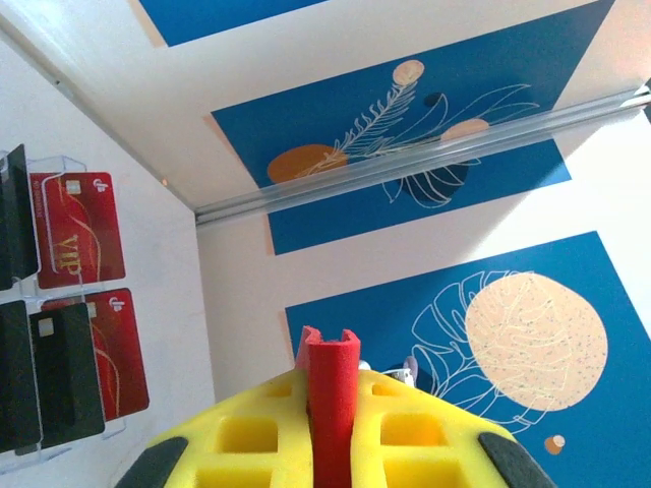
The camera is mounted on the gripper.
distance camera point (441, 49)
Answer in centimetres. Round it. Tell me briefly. Point (441, 49) has a depth from the camera of 60 cm.
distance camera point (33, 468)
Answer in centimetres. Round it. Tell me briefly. Point (33, 468) has a depth from the camera of 31 cm.
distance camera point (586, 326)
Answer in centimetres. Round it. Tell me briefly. Point (586, 326) has a depth from the camera of 72 cm.
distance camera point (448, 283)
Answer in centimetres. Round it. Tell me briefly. Point (448, 283) has a depth from the camera of 77 cm.
